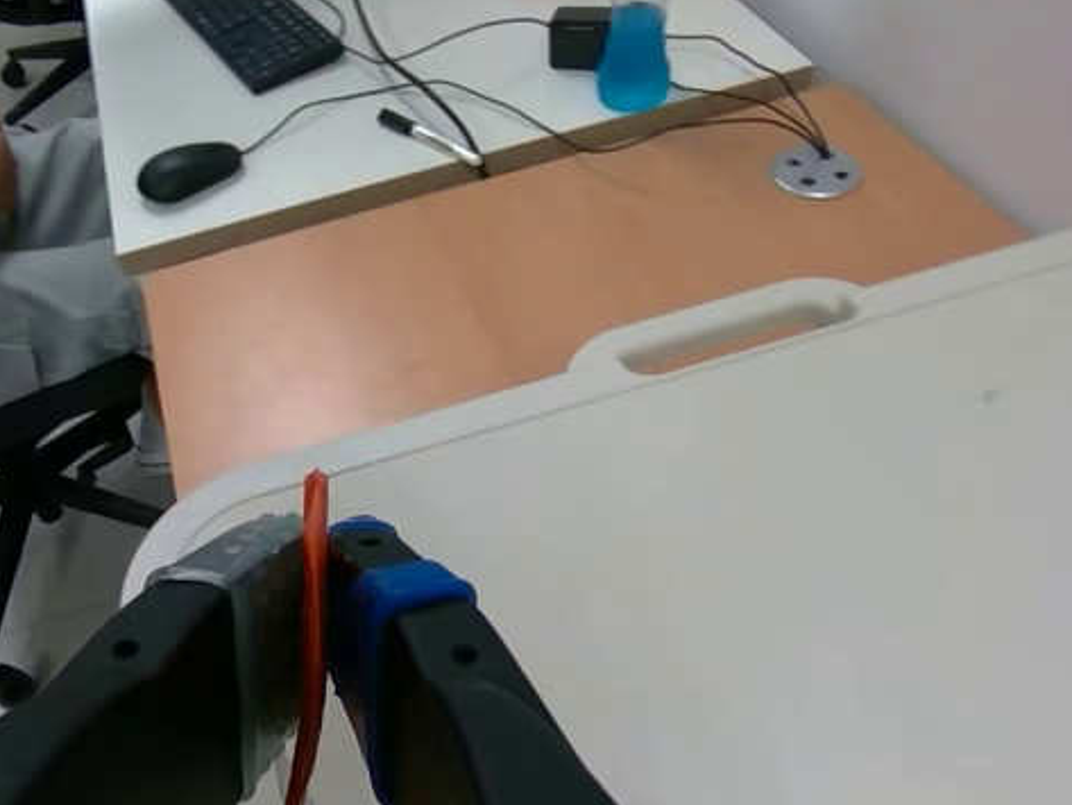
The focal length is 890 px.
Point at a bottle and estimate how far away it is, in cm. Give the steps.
Position in the image: (633, 80)
Opposite edges: (606, 52), (665, 52)
Size in pixels = 665 − 606 = 59 px
True size ≈ 5.4 cm
Distance = focal length × true size / size in pixels = 890 × 5.4 / 59 = 81.5 cm
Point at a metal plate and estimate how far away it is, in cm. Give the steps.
Position in the image: (805, 173)
Opposite edges: (773, 172), (862, 172)
Size in pixels = 862 − 773 = 89 px
True size ≈ 7.3 cm
Distance = focal length × true size / size in pixels = 890 × 7.3 / 89 = 73.0 cm
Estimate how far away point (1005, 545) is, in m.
0.307
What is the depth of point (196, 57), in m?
1.009
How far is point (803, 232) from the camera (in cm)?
72.4
